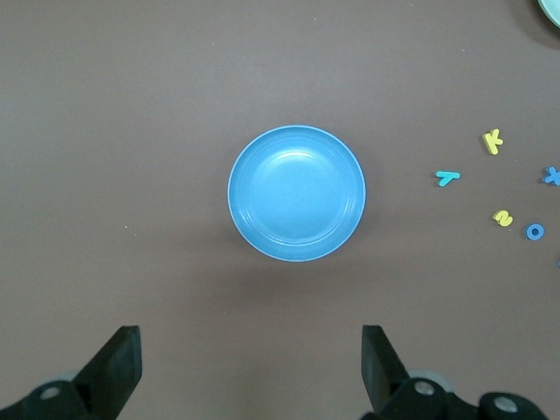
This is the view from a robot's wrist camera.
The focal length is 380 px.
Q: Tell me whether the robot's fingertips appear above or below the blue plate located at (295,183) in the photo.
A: Below.
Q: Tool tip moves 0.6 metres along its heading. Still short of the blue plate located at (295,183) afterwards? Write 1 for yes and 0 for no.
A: 0
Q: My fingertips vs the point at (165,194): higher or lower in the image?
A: Lower.
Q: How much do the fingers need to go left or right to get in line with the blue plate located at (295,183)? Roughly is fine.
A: 0.04 metres to the right.
